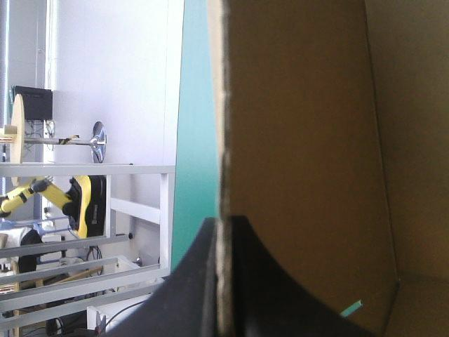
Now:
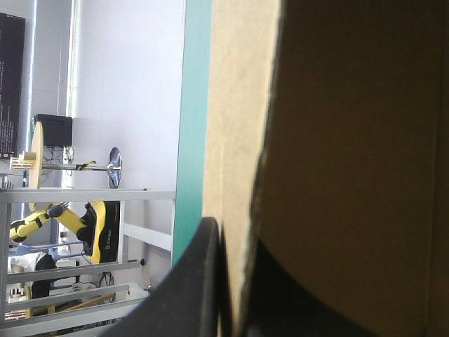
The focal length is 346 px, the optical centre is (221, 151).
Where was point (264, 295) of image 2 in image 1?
on the gripper
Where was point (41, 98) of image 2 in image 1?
[18, 70]
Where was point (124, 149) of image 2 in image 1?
[108, 124]
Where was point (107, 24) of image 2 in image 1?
out of view
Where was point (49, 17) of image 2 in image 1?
out of view
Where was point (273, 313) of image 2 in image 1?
on the gripper
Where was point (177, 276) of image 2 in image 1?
on the gripper
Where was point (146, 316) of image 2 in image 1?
on the gripper
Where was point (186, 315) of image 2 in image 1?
on the gripper
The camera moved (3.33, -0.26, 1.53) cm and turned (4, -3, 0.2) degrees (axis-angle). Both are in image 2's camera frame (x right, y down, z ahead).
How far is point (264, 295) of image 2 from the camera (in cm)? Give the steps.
Match in image 1: it moves with the camera, so can't triangulate
Estimated depth ≈ 7.2 cm
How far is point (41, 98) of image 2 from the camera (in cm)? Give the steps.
Match in image 1: (18, 70)
Lens distortion: small
Without the rotation = (18, 70) rotated by (-4, 3, -0.2) degrees = (44, 98)
Shift in x = 44 - 41 = 3 px, too small to triangulate
Estimated depth ≈ 398.0 cm
